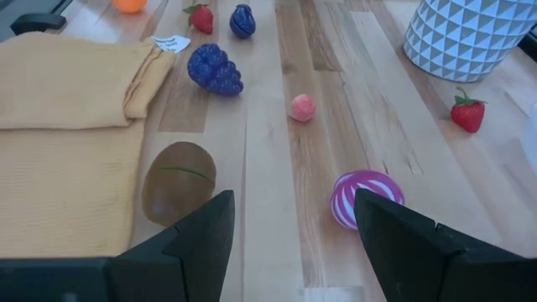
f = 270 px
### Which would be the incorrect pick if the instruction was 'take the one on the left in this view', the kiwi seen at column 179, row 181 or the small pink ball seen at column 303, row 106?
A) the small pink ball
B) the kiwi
A

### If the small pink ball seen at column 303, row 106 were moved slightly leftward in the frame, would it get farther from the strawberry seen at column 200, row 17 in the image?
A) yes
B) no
B

